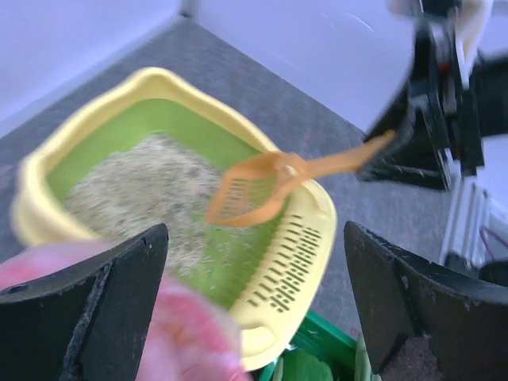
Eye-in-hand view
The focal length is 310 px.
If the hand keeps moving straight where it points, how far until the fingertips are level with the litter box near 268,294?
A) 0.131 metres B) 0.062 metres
B
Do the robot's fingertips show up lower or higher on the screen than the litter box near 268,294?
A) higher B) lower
A
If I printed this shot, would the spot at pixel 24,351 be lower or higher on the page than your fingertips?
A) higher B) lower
B
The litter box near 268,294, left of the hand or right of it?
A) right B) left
A
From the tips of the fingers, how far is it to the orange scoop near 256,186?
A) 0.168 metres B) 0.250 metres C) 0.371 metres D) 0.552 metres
B
